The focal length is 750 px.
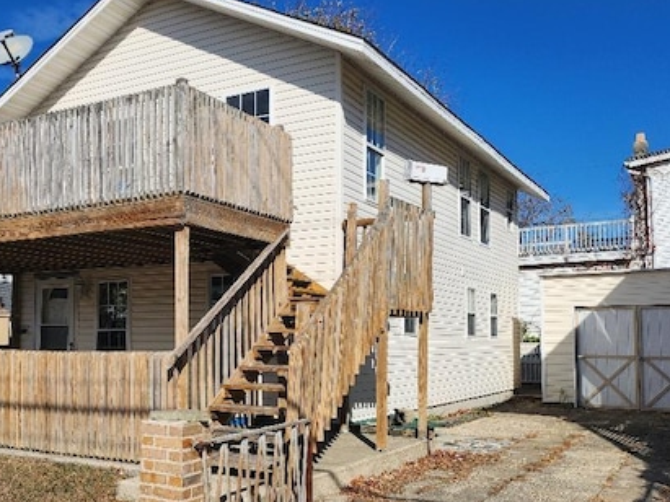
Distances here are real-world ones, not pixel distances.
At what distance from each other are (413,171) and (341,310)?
9.65 ft

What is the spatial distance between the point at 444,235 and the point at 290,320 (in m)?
5.88

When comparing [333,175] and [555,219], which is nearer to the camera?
[333,175]

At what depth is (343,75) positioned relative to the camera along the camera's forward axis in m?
11.8

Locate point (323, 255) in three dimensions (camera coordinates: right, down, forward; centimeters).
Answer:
(-18, 7, 1154)

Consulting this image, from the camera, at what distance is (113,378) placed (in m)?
9.17

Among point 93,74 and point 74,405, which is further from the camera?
point 93,74

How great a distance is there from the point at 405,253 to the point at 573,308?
928 centimetres

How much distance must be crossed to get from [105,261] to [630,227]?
820 inches

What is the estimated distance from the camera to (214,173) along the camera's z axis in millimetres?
9253

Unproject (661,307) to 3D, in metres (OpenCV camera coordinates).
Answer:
(7.45, 1.32, 18.01)

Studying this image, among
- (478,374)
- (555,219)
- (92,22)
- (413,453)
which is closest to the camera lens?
(413,453)

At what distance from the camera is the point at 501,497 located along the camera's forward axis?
812 cm

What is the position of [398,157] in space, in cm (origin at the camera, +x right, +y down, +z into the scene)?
(113, -168, 1389)

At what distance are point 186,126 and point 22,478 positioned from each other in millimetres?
4514

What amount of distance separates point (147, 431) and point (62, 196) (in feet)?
17.8

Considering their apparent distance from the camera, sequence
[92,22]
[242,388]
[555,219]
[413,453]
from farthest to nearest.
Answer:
[555,219], [92,22], [413,453], [242,388]

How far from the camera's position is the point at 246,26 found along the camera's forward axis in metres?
12.7

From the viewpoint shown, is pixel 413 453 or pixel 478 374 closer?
pixel 413 453

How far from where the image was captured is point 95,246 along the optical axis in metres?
11.1

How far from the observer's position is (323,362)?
8.23m

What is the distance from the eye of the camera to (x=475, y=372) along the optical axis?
17.4 m

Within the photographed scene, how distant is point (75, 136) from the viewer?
964 cm
